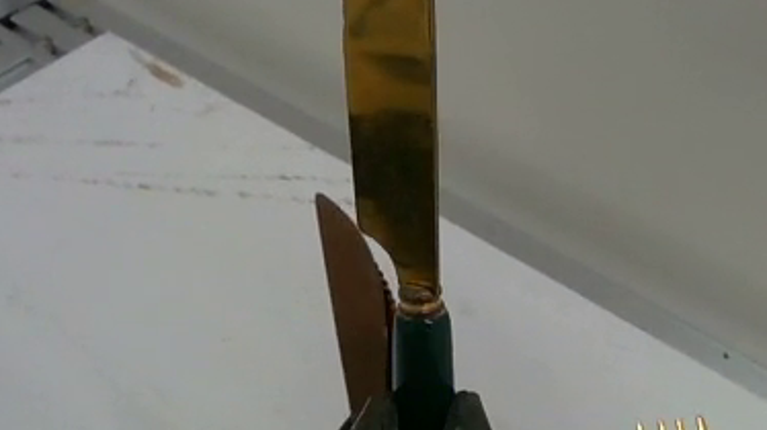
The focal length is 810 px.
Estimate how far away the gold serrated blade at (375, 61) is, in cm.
11.0
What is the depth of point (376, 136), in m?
0.118
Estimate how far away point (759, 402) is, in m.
0.402
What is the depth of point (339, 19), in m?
0.447
